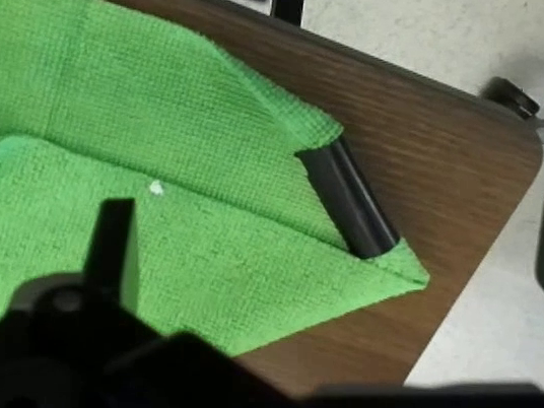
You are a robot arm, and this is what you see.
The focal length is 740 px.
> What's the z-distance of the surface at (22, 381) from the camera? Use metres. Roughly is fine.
Approx. 0.11 m
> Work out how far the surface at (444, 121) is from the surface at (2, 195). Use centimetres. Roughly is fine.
Approx. 16 cm
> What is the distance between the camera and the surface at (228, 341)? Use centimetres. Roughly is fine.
Approx. 29 cm
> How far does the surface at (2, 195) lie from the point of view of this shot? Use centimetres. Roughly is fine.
Approx. 25 cm
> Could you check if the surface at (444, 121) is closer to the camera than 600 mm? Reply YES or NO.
YES
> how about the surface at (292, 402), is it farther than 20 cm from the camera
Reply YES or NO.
NO
